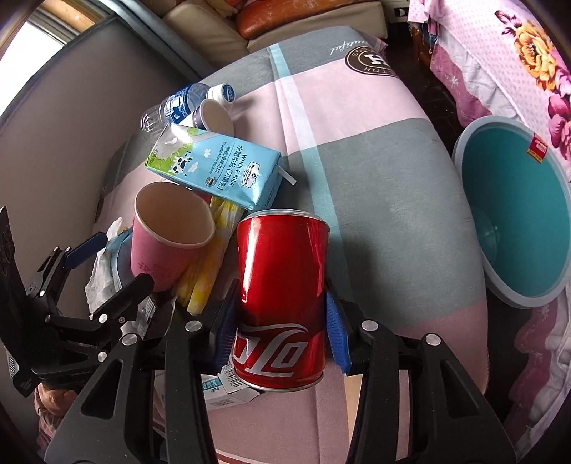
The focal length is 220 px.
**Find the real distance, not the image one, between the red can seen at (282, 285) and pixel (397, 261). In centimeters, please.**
Close to 8.5 cm.

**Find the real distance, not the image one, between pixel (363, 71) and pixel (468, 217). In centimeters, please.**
Close to 18.7 cm.

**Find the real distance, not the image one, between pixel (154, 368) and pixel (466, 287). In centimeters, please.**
Close to 18.1 cm.

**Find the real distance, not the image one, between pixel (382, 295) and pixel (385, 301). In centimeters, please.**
Close to 0.4 cm.

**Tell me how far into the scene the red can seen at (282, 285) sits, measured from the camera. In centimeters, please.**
The red can seen at (282, 285) sits about 10.0 cm away.

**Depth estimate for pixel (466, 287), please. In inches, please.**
The depth is 4.2 in.

